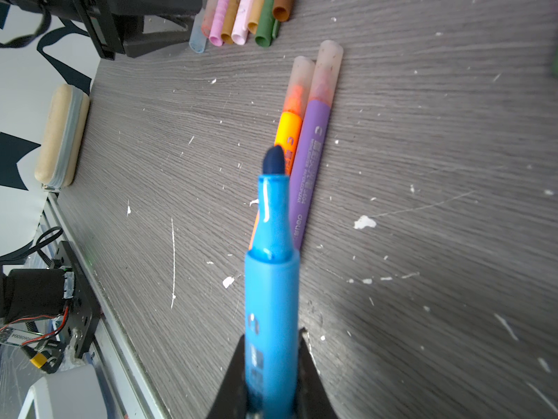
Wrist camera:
<question>Quick one: depth of the surface at [241, 61]?
[A] 210 mm
[B] 116 mm
[C] 65 mm
[D] 36 mm</question>
<answer>A</answer>
<question>How far from the camera would you say the surface at [429, 158] is?
[A] 116 mm
[B] 57 mm
[C] 238 mm</question>
<answer>A</answer>
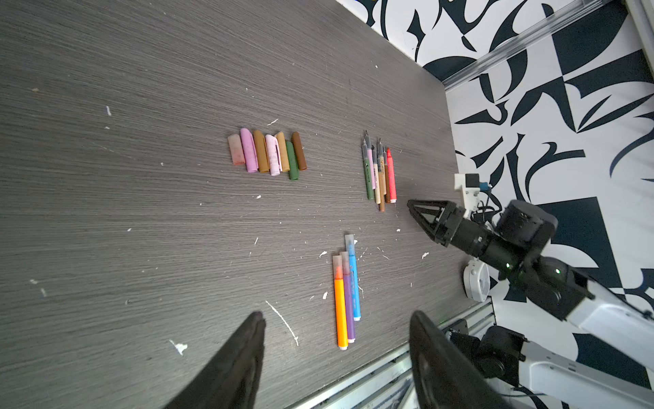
<question>Quick one: depth of the surface at [317, 274]?
[A] 192 mm
[B] 365 mm
[C] 101 mm</question>
<answer>B</answer>
<question>How far from the camera would you say the surface at [217, 368] is?
[A] 104 mm
[B] 64 mm</question>
<answer>B</answer>
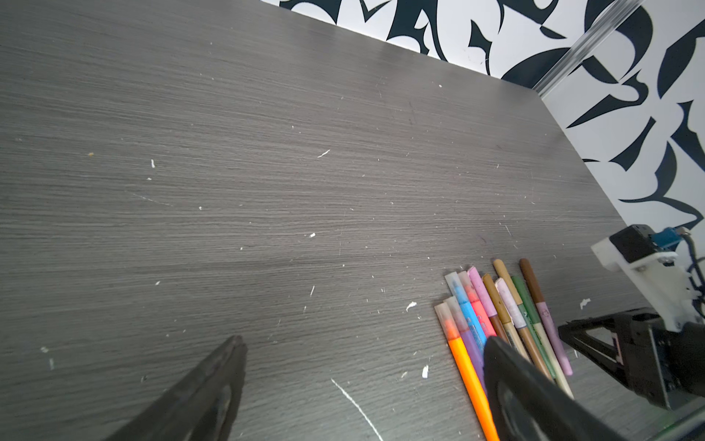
<question>Quick one: depth of the surface at [163, 405]?
[A] 61 mm
[B] 30 mm
[C] 126 mm
[D] 258 mm</question>
<answer>A</answer>
<question>How far from the camera would you say the surface at [298, 207] is?
[A] 689 mm
[B] 291 mm
[C] 448 mm</question>
<answer>B</answer>
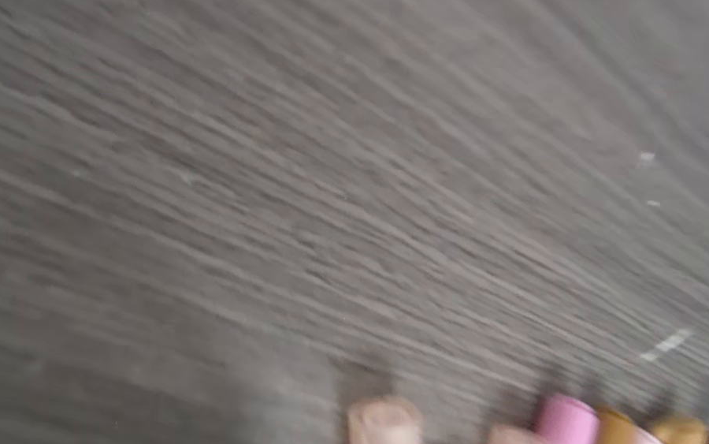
<question>Quick one: depth of the surface at [142, 354]?
[A] 57 mm
[B] 90 mm</question>
<answer>B</answer>
<question>How far from the camera would you say the surface at [98, 16] is?
[A] 157 mm
[B] 293 mm
[C] 45 mm
[D] 84 mm</question>
<answer>D</answer>
